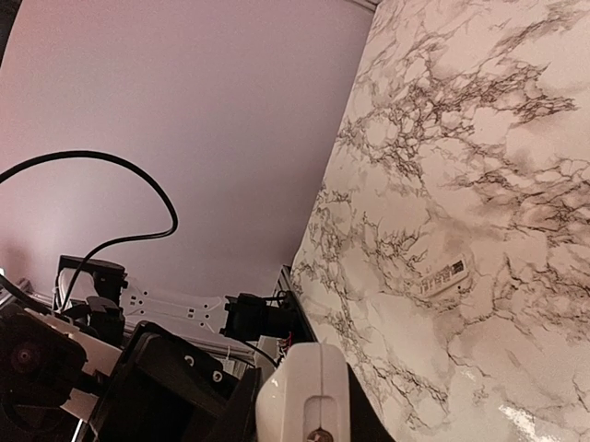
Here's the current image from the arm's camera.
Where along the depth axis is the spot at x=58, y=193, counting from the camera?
658 mm
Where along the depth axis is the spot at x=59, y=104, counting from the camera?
610 mm
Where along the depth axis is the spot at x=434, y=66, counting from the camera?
369 mm
